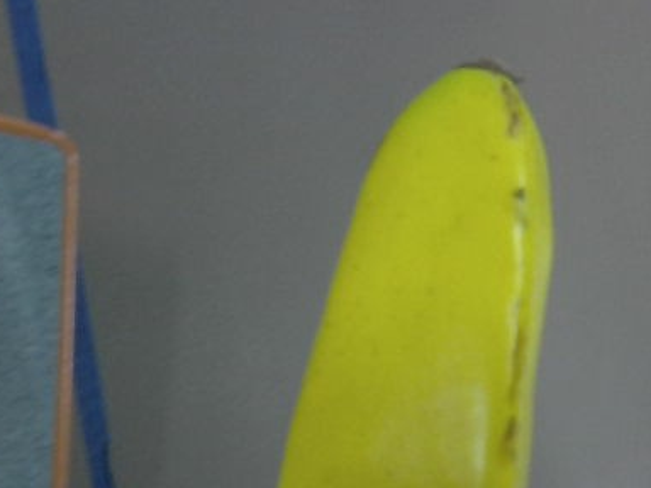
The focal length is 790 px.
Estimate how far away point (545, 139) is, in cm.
43.5
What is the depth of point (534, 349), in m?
0.121
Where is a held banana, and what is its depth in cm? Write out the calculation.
Location: (412, 434)
Edges: (306, 378), (533, 404)
Size in the image = sqrt((533 - 306)^2 + (404 - 378)^2) = 228 px
True size ≈ 3.6 cm
Distance = focal length * true size / size in the image = 790 * 3.6 / 228 = 12.5 cm
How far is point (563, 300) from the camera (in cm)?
46.3
